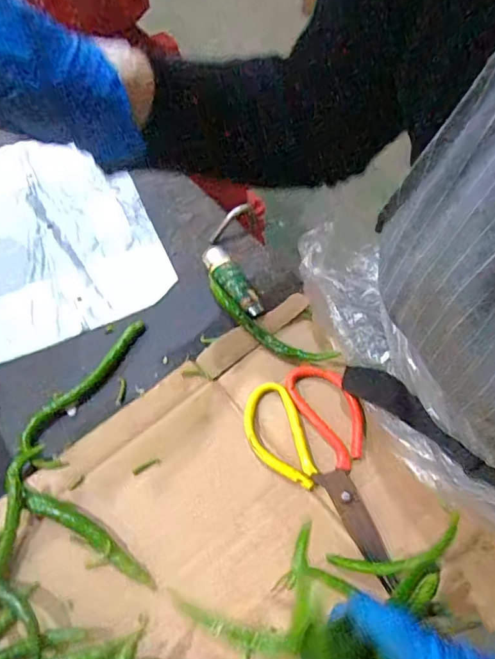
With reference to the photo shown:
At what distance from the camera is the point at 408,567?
13.77 inches

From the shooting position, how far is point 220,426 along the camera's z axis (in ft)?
1.492

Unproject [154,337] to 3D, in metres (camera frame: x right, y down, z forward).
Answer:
(-0.100, 0.013, 0.517)

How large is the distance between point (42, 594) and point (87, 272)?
33.9 centimetres

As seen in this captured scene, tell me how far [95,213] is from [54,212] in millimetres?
52

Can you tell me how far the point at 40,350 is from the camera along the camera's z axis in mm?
513

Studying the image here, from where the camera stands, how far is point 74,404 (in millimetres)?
473

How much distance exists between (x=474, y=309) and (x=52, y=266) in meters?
0.469

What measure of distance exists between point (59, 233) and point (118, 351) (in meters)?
0.186

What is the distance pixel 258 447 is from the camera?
43.2cm

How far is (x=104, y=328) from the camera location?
52.2 cm

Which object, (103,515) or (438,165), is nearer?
(438,165)

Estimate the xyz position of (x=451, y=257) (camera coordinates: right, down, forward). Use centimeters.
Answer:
(10.6, -3.5, 24.8)

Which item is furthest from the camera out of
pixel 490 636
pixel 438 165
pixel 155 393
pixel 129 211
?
pixel 129 211

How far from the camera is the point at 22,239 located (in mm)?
579

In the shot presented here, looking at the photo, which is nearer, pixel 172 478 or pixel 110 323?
pixel 172 478

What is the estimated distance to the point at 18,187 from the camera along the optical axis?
618mm

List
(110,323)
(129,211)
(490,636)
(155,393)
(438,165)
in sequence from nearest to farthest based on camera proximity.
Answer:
(438,165) < (490,636) < (155,393) < (110,323) < (129,211)

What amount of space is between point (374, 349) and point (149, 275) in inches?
10.64

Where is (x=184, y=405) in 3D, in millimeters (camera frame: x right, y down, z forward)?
(-62, 78, 463)

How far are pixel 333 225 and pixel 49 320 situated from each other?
1.038 feet

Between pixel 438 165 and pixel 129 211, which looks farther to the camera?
pixel 129 211

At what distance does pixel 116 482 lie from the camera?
16.74 inches
